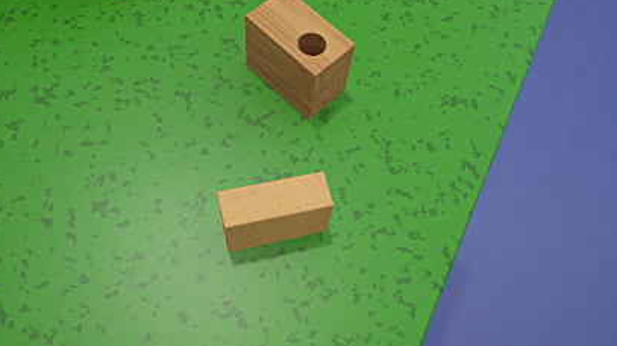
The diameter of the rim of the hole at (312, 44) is 2.0 cm.
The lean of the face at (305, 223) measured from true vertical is 0 deg.
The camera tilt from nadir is 27 deg.
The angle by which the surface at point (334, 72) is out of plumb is 1 deg.
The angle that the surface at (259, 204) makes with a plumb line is 90 deg.
